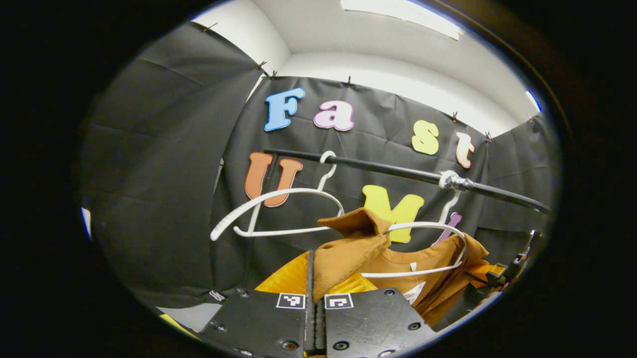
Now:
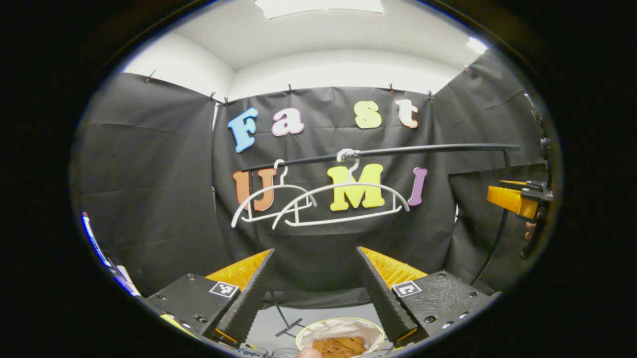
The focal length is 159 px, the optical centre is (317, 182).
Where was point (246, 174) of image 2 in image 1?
[268, 158]
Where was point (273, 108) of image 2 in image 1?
[324, 96]
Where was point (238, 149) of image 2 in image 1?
[267, 127]
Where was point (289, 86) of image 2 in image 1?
[349, 79]
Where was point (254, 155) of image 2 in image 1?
[283, 139]
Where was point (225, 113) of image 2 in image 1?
[267, 86]
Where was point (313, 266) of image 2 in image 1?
hidden
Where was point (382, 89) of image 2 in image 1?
[446, 116]
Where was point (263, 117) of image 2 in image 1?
[308, 101]
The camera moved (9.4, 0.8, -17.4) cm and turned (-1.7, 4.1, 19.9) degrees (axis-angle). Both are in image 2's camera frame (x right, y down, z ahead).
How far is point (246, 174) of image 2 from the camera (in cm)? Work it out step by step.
Same point in image 1: (268, 158)
Lens distortion: small
With the camera's turn undone = (268, 158) rotated by (1.7, -4.1, -19.9) degrees = (249, 173)
Disparity in x = 249 - 246 = 3 px, too small to triangulate
Depth ≈ 92.3 cm
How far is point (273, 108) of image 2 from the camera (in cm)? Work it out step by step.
Same point in image 1: (324, 96)
Lens distortion: too large to triangulate
Depth ≈ 97.4 cm
